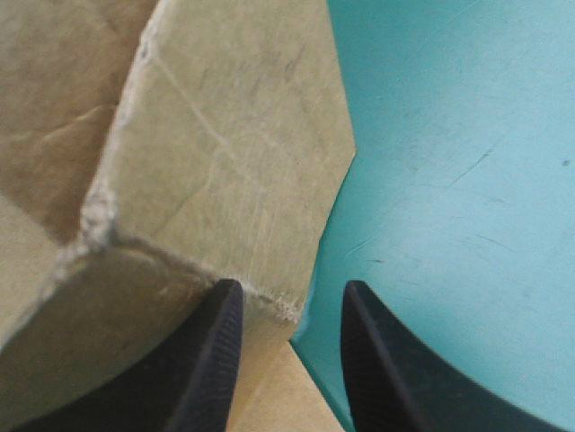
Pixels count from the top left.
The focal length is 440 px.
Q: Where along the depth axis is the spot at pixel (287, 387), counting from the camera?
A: 22.2 centimeters
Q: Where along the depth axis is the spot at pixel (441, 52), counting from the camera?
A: 25.3 centimeters
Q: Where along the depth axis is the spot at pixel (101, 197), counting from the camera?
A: 8.2 centimeters
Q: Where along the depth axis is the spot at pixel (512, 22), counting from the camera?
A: 24.5 centimeters
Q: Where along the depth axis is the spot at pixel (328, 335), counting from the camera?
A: 23.3 centimeters
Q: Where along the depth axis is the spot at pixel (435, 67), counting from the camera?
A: 25.2 centimeters
